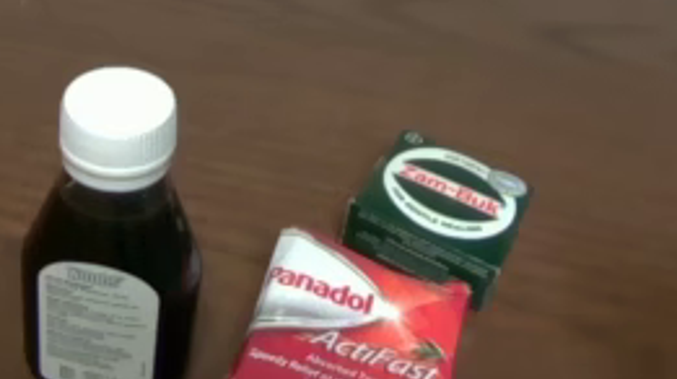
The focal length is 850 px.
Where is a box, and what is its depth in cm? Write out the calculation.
Location: (434, 214)
Endpoints: (369, 181), (509, 248)
Size in the image = √((509 - 369)² + (248 - 181)²) = 155 px
Physical size ≈ 6.0 cm
Distance = focal length · physical size / size in the image = 850 · 6.0 / 155 = 32.9 cm
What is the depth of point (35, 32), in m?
0.442
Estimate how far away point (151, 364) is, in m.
0.255
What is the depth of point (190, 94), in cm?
42.0
